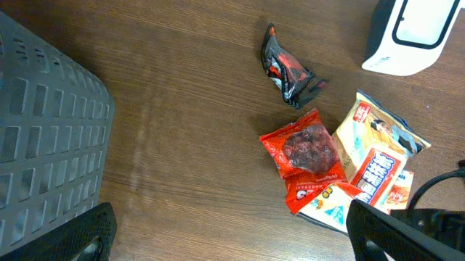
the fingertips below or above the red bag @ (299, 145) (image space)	below
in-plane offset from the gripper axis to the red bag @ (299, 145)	98 mm to the right, 100 mm down
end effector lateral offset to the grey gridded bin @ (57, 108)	166 mm to the left
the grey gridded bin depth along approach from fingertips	137 mm
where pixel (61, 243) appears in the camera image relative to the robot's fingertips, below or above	below
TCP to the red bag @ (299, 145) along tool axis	232 mm
